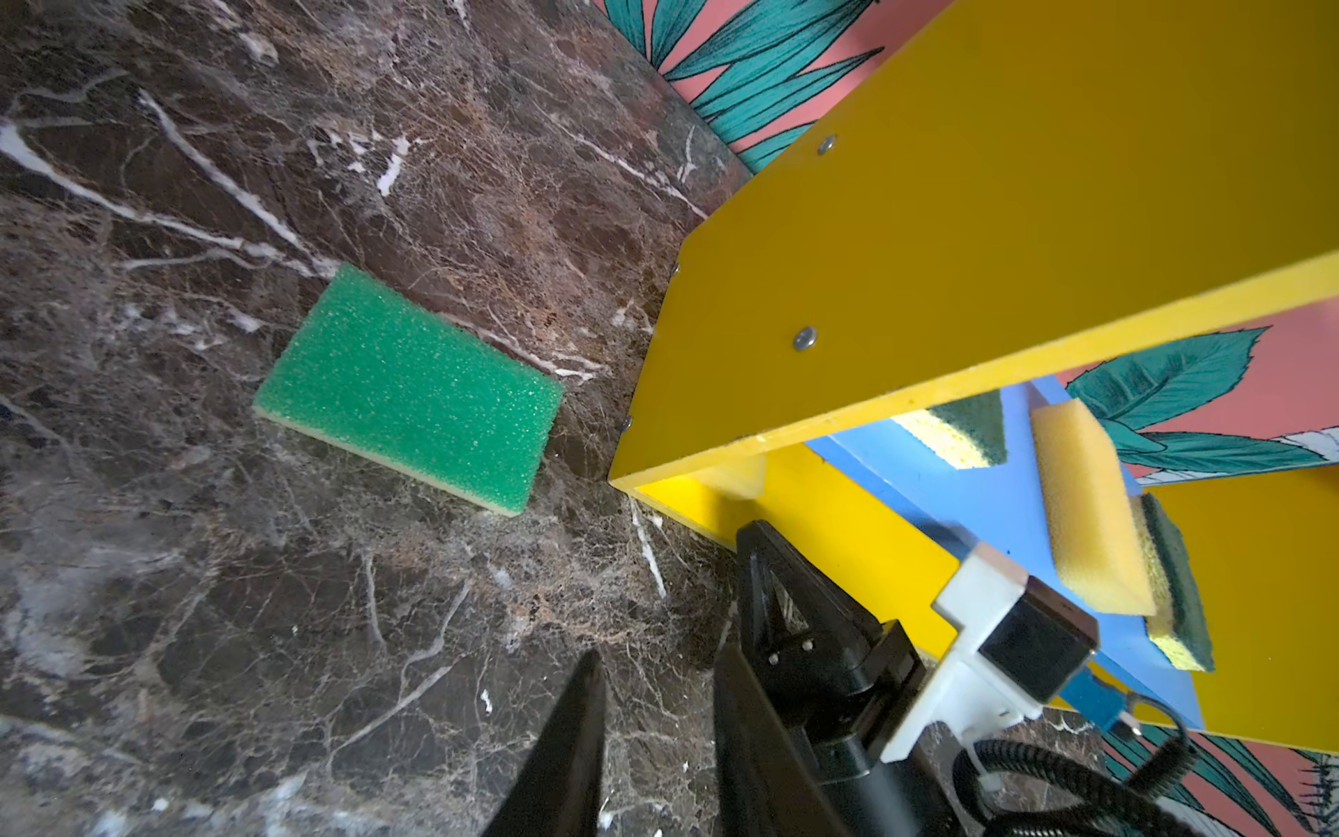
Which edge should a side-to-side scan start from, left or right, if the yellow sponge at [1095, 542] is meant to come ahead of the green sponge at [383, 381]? right
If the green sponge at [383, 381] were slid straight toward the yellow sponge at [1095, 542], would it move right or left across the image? right
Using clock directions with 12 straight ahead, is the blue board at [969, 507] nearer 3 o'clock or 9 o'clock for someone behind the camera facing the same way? 3 o'clock
